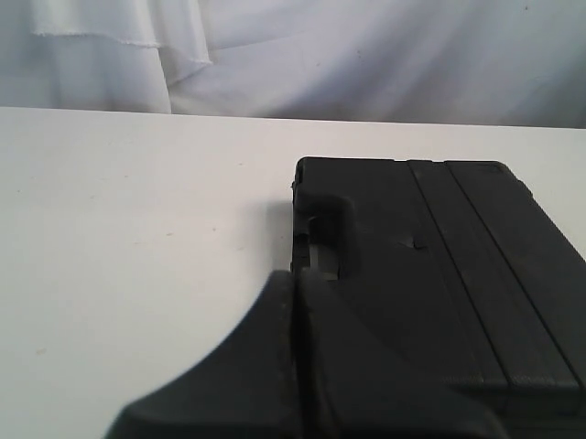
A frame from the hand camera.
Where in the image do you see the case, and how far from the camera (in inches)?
459,266, 12.6 in
